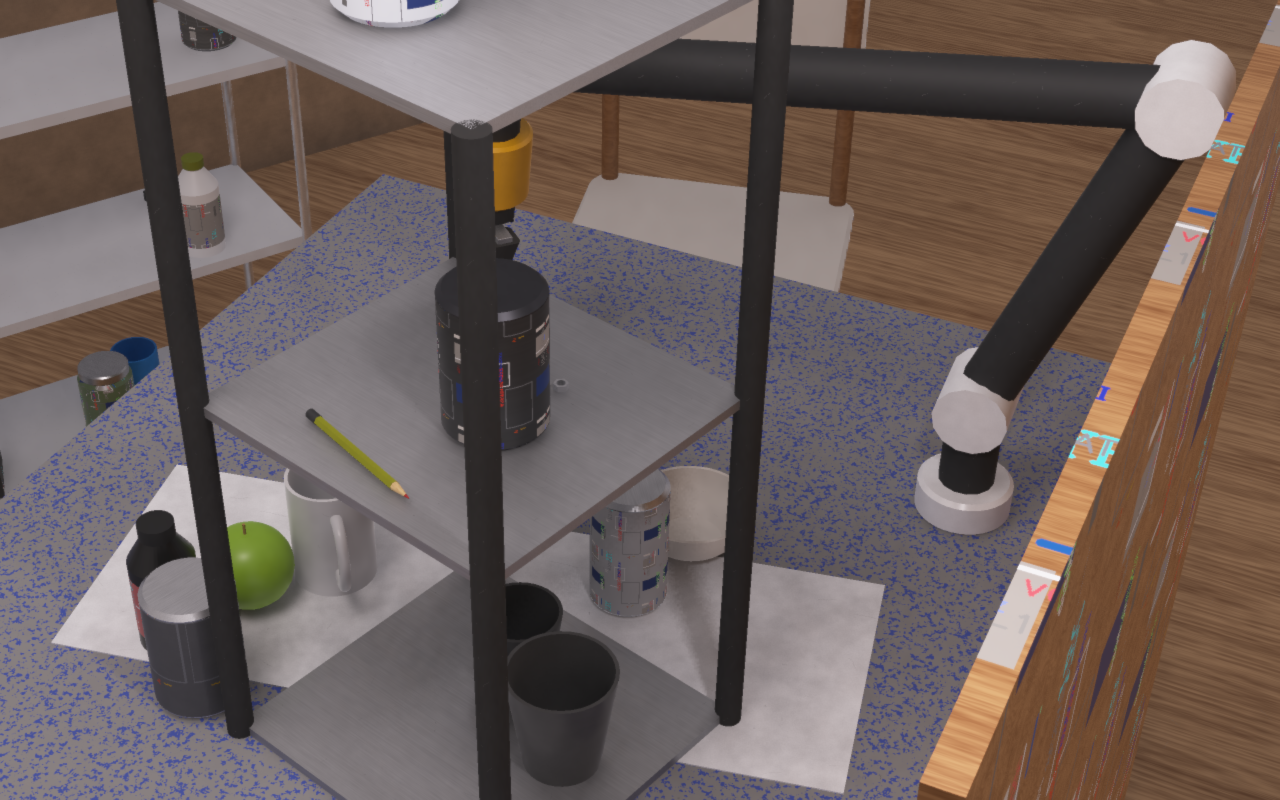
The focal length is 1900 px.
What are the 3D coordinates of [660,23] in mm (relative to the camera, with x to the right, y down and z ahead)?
(12, -215, 1084)

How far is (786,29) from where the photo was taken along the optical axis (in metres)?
1.153

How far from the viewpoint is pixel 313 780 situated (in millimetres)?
1447

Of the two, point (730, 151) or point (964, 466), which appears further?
point (730, 151)

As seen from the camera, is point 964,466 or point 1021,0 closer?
point 964,466

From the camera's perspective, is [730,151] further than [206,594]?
Yes

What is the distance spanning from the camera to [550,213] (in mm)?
3957

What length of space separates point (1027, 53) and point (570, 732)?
3544 millimetres

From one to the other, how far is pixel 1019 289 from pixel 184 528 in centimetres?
75.6

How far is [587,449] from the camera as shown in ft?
4.163

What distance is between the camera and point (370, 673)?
153.2 cm

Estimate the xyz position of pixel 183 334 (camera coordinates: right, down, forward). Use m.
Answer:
(-0.302, -0.043, 1.258)

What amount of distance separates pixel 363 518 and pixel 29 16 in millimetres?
2380

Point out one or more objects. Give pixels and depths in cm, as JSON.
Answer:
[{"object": "can", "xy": [181, 639], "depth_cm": 144.4}, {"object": "mug", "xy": [328, 540], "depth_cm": 158.0}]

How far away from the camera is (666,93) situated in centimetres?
157.5

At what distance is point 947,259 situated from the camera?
12.608ft

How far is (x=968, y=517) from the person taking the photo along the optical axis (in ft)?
5.527

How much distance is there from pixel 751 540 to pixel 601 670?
15.7 centimetres
